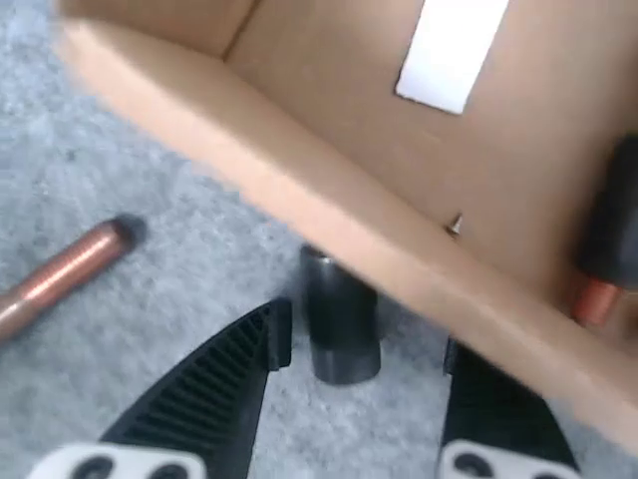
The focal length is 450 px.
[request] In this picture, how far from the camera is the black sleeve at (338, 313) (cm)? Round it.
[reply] 11 cm or so.
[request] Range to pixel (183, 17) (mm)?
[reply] I'd say 75 mm.
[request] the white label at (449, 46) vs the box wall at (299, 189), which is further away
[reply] I think the white label.
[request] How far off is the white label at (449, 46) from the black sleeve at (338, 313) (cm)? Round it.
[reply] I get 7 cm.
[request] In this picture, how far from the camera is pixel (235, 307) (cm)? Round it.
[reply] Somewhere near 12 cm.
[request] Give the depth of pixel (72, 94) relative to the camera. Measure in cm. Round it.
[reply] 11 cm or so.
